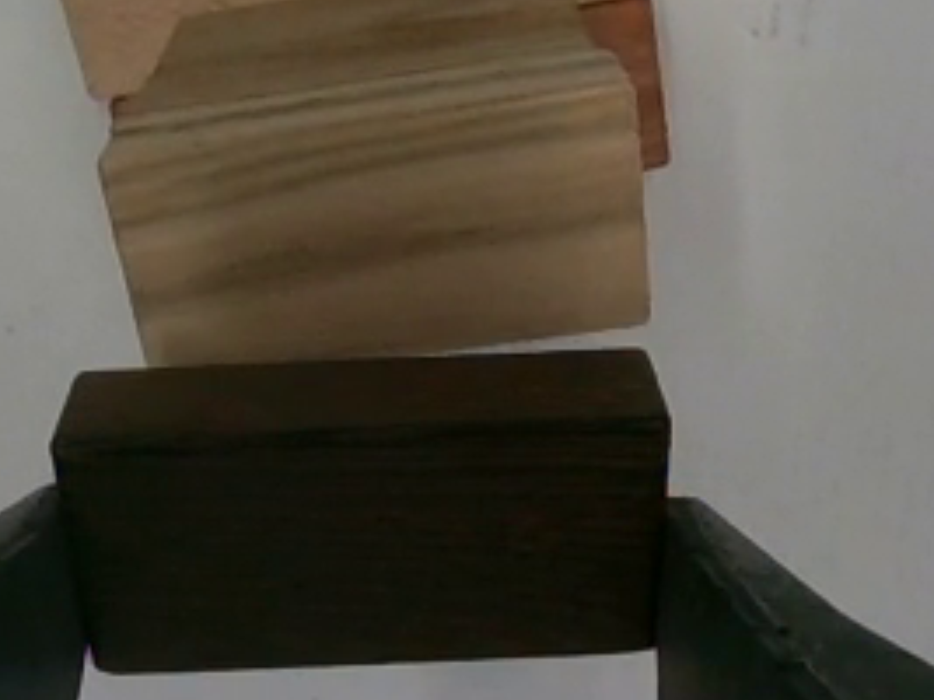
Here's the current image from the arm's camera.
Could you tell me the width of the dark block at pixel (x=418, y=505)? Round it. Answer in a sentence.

The span of the dark block at pixel (x=418, y=505) from edge to edge is 3 centimeters.

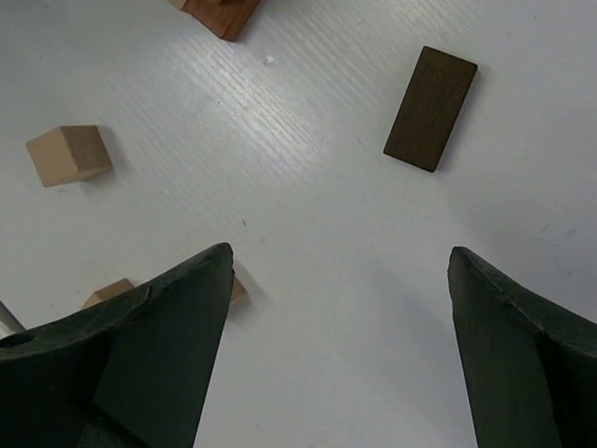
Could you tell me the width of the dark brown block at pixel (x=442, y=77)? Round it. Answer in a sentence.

The span of the dark brown block at pixel (x=442, y=77) from edge to edge is 3 centimeters.

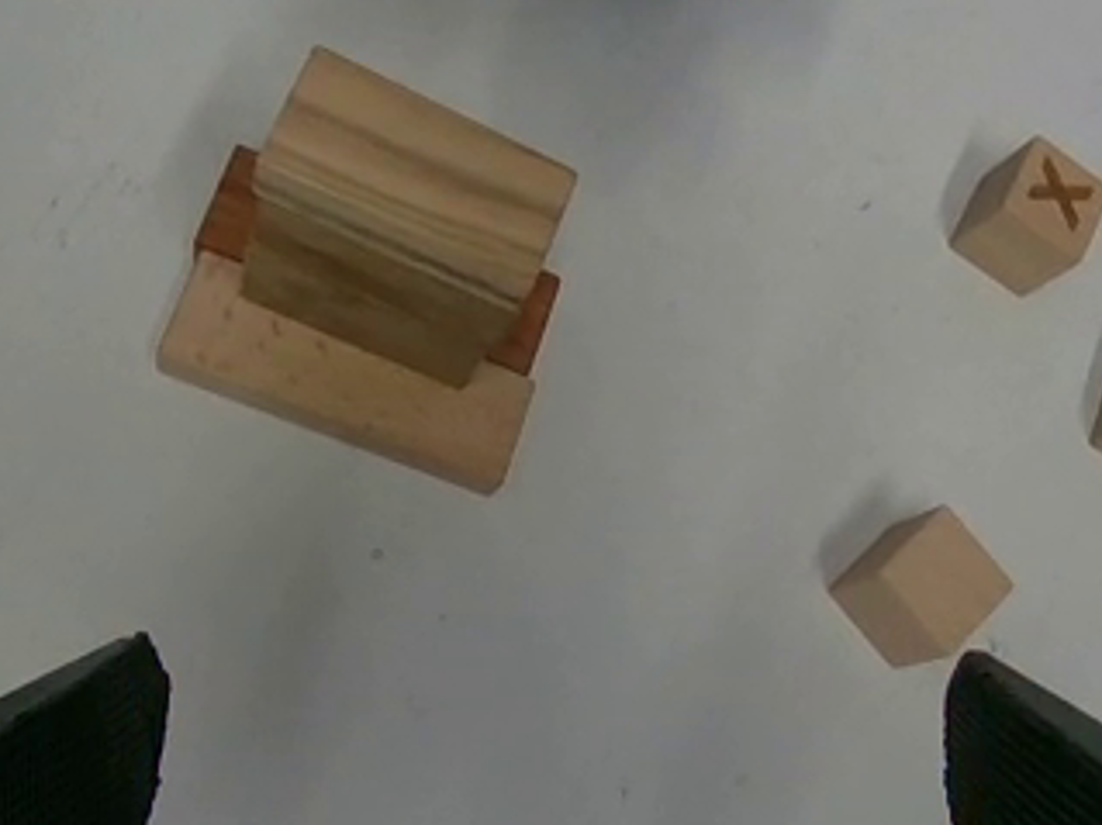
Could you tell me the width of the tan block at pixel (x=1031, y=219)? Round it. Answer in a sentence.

The span of the tan block at pixel (x=1031, y=219) from edge to edge is 4 centimeters.

